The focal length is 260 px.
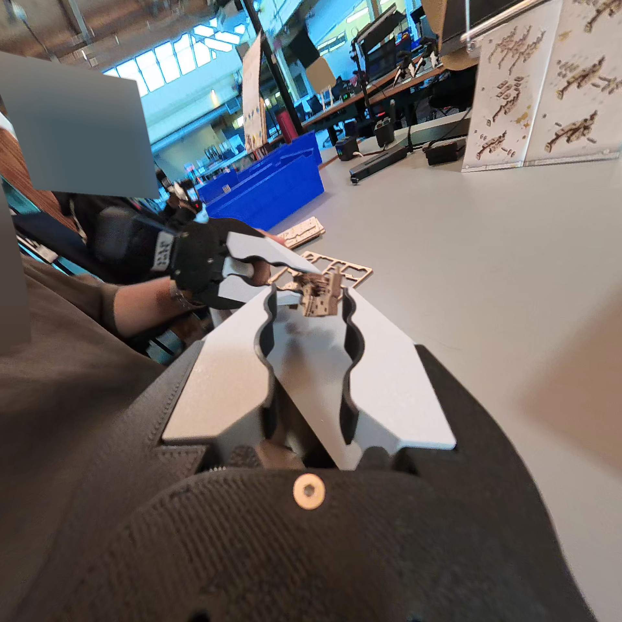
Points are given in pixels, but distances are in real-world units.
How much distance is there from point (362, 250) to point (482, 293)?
0.600 feet

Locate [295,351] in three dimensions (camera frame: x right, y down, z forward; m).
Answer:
(-0.017, 0.044, 0.285)

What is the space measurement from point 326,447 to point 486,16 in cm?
57.6

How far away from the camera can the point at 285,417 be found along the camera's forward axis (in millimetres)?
238

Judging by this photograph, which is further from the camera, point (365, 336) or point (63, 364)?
point (63, 364)

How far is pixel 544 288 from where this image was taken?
0.208 metres

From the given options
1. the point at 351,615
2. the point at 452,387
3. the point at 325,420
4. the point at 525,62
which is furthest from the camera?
the point at 525,62

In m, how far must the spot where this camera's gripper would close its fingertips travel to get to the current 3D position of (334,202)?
0.504

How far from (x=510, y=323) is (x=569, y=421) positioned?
0.253 feet

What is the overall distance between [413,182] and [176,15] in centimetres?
677.7

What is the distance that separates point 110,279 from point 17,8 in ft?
16.532

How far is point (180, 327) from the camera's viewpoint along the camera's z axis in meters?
1.327

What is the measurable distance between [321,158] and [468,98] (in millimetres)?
1418

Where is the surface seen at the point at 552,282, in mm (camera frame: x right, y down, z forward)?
(194, -23, 209)

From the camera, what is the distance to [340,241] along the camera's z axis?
1.424 feet

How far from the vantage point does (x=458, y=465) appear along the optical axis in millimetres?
58

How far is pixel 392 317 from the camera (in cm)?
25.7

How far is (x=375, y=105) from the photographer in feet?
6.987

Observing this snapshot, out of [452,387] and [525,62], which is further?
[525,62]

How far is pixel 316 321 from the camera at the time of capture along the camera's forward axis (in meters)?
0.307

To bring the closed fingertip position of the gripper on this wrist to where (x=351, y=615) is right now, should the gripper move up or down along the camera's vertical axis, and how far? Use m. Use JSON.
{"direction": "down", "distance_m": 0.058}

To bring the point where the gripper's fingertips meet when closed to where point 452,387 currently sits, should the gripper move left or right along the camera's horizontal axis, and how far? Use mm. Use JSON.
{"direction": "right", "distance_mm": 41}

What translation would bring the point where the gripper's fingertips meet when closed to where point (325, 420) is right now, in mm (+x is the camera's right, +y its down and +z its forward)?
(12, 102, 56)

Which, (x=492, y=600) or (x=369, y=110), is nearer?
(x=492, y=600)

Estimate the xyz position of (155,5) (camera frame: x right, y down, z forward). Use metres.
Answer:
(-2.507, -4.949, 4.221)

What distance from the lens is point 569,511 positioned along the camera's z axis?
12.0cm

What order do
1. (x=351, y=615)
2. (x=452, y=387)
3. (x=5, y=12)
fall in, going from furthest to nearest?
(x=5, y=12), (x=452, y=387), (x=351, y=615)
